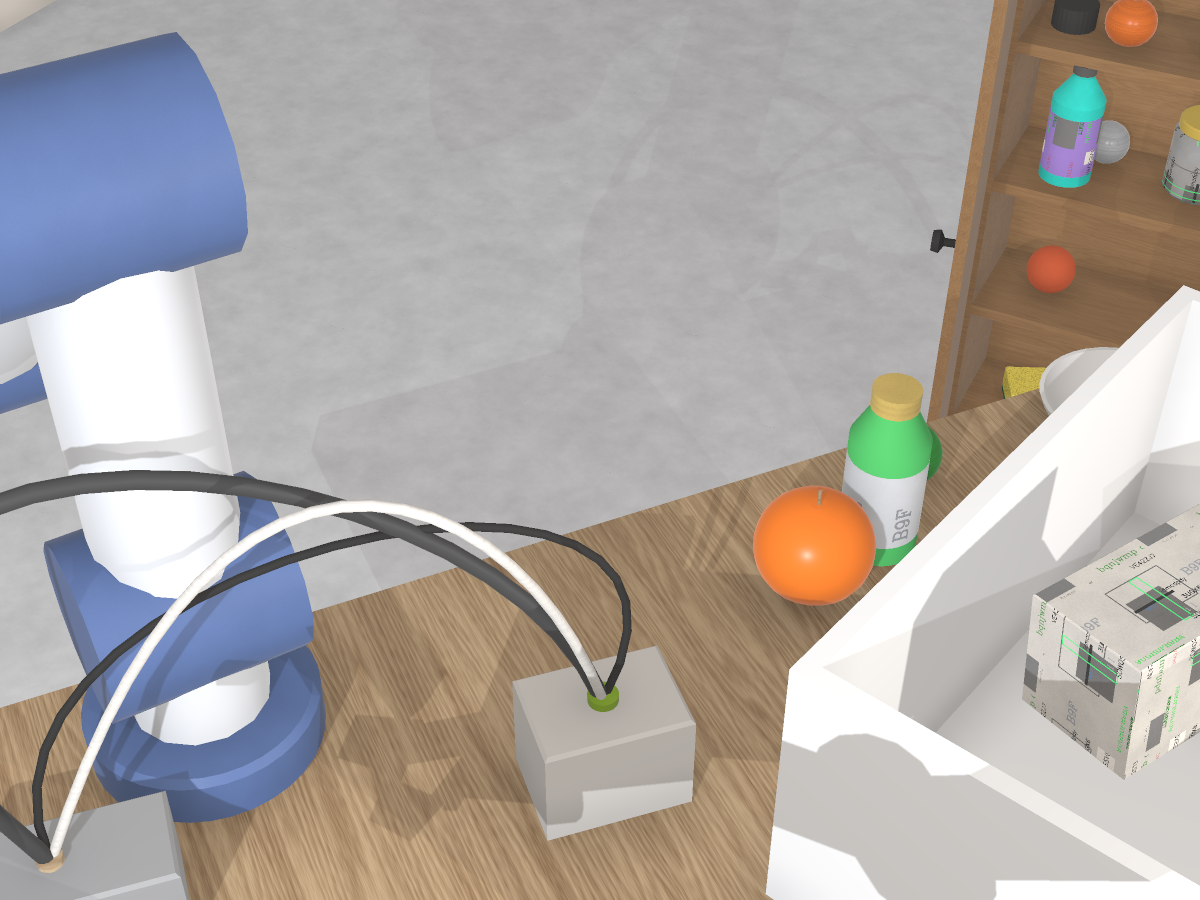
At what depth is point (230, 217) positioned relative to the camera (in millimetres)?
721

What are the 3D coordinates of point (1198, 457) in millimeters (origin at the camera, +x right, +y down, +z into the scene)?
(367, 5, 1040)

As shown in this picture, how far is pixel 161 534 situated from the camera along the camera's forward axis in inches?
31.90

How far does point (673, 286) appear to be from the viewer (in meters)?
2.78

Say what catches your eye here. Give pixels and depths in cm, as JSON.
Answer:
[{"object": "bottle", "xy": [890, 464], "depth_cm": 100.7}]

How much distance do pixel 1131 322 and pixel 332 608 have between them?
5.271ft

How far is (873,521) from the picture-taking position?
103.8cm

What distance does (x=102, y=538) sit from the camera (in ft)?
2.68

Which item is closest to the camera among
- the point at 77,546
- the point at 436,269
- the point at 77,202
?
the point at 77,202

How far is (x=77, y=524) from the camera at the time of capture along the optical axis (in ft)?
7.68

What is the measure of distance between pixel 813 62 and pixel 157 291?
281.1 cm

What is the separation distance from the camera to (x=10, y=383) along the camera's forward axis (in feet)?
3.14

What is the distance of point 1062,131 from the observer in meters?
2.18

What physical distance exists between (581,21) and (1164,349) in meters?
2.70

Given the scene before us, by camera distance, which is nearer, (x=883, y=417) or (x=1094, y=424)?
(x=1094, y=424)

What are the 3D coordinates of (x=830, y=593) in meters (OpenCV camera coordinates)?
(0.136, 0.085, 1.001)

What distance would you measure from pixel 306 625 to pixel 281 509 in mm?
1514

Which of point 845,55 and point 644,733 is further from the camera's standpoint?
point 845,55
